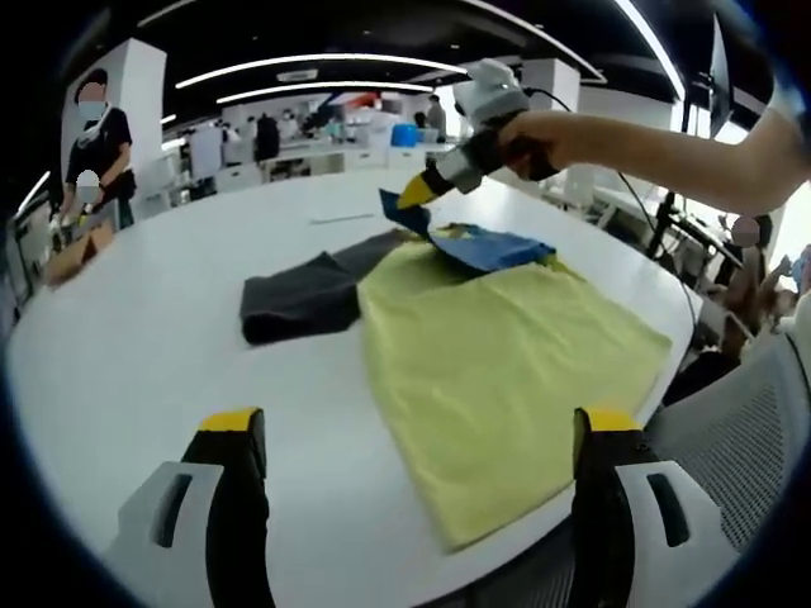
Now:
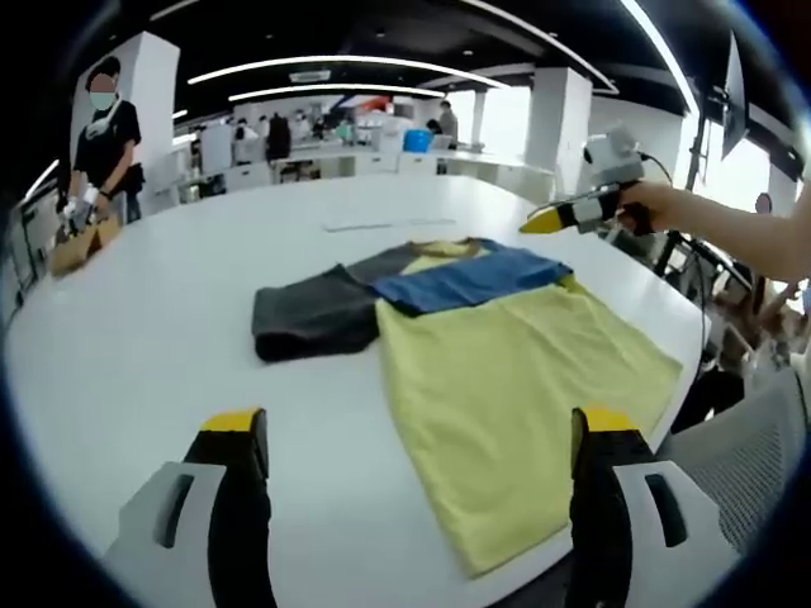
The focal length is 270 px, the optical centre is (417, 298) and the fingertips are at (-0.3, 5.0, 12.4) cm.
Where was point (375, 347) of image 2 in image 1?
[357, 327]
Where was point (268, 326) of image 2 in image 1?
[255, 311]
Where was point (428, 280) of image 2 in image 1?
[410, 263]
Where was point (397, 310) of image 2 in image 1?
[378, 292]
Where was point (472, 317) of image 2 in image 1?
[452, 296]
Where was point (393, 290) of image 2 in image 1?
[375, 274]
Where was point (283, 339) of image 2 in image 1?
[270, 322]
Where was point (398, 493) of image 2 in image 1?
[379, 465]
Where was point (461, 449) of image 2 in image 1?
[440, 420]
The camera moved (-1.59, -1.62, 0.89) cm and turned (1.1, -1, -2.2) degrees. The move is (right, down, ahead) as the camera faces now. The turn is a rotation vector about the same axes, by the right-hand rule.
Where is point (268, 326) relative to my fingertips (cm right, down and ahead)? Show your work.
In image 1: (255, 311)
Lens distortion: too large to triangulate
Depth by eye ≈ 24.8 cm
Right of the camera ≈ -15.4 cm
Down from the camera ≈ 2.8 cm
From the fingertips = (right, down, depth) − fingertips = (-15.4, 2.8, 24.8) − (-0.3, 5.0, 12.4) = (-15.1, -2.2, 12.4) cm
If I closed now, would that point be between the fingertips? no
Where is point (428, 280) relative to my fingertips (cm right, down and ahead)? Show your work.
In image 1: (410, 263)
Lens distortion: small
With the camera's turn undone = (410, 263) rotated by (-1.1, 1, 2.2) degrees = (416, 268)
Disparity in x = 416 − 428 = -12 px
Pixels from centre = 416 − 417 = -1 px
Depth = (focal length × move right − pixels from centre × move ahead) ÷ disparity = (270 × (-1.59) − (-1) × 0.89) ÷ (-12) = (-429.3 − (-0.89)) ÷ (-12) = -428.41 ÷ (-12) = 35.7 cm
Right of the camera = (x − centre x) × depth ÷ focal length = (428 − 417) × 35.7 ÷ 270 = 1.5 cm
Down from the camera = (y − centre y) × depth ÷ focal length = (280 − 298) × 35.7 ÷ 270 = -2.4 cm
From the fingertips = (right, down, depth) − fingertips = (1.5, -2.4, 35.7) − (-0.3, 5.0, 12.4) = (1.8, -7.4, 23.3) cm
If I closed now, would that point be between the fingertips? no
